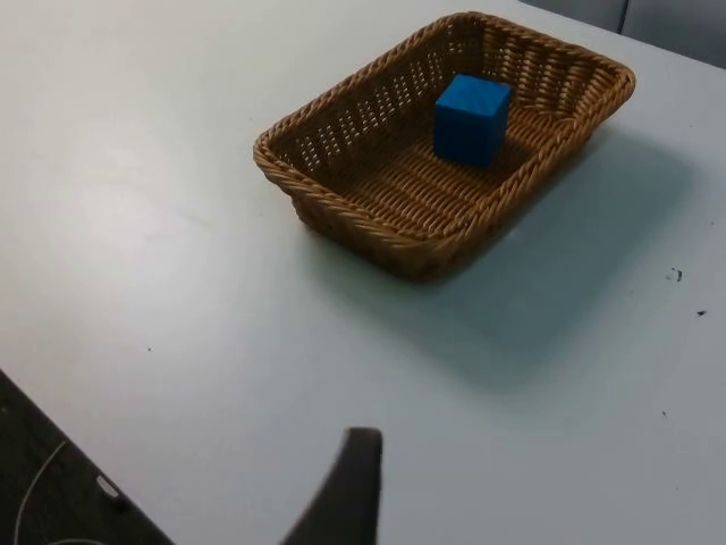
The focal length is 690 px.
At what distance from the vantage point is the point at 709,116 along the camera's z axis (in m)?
0.654

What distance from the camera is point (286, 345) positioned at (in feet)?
1.608

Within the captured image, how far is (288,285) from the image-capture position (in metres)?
0.529

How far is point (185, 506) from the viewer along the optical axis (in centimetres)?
41.3

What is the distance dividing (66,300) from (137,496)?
18.4 cm

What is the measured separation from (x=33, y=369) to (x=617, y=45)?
2.121ft

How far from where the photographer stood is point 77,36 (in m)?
0.803

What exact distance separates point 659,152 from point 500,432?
332 mm

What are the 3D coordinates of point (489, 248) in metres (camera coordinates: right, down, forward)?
(0.101, -0.035, 0.547)

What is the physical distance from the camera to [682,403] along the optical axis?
445mm

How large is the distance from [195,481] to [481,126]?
1.159 ft

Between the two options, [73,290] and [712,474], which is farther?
[73,290]

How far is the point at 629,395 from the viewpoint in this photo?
450mm

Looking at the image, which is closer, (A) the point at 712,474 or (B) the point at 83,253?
(A) the point at 712,474

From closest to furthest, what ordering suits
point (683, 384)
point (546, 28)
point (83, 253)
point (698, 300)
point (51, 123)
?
point (683, 384) < point (698, 300) < point (83, 253) < point (51, 123) < point (546, 28)

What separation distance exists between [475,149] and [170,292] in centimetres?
27.8

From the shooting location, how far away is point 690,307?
0.499 m

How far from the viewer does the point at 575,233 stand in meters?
0.554

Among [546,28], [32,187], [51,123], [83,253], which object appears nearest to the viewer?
[83,253]

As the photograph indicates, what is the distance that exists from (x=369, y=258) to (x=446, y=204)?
0.289 ft

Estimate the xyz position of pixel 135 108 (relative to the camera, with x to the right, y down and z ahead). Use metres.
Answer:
(-0.228, -0.185, 0.701)

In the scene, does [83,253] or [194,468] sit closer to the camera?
[194,468]

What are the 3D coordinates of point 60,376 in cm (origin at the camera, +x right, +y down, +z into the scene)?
(-20.8, 5.8, 48.2)
